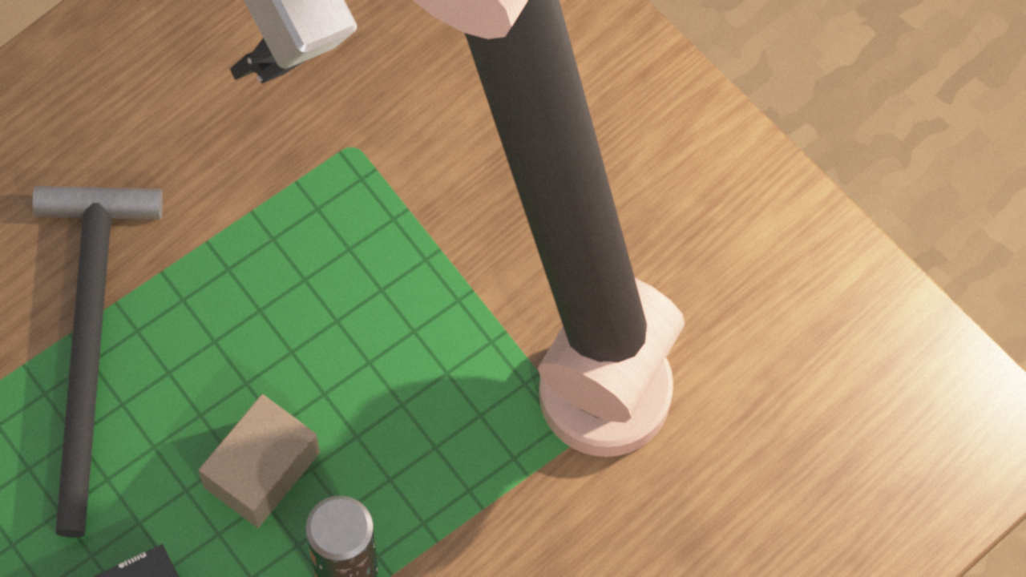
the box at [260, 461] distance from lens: 2.25 metres
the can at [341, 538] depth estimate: 2.14 metres
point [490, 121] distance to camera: 2.42 metres
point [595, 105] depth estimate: 2.43 metres
